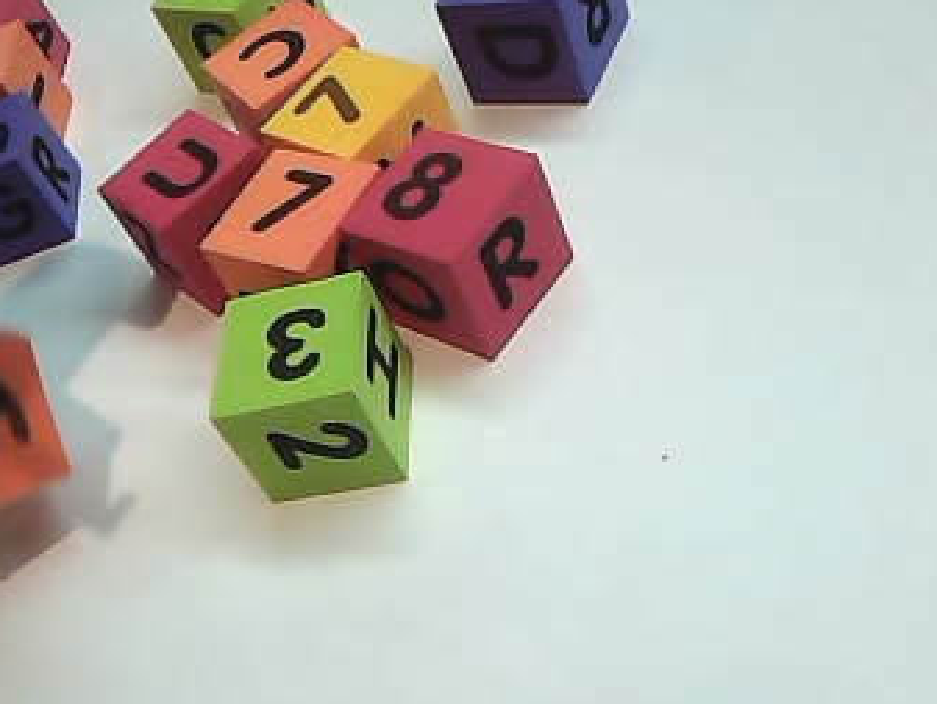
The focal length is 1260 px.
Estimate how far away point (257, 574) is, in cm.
41.4
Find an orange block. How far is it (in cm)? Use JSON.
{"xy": [273, 237], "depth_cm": 43.5}
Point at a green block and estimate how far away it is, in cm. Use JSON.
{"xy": [312, 399], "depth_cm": 38.2}
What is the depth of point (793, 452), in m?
0.362
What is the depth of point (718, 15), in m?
0.488
